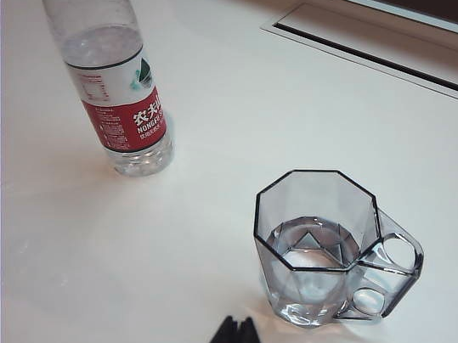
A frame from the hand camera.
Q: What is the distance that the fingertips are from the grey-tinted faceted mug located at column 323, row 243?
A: 21.9cm
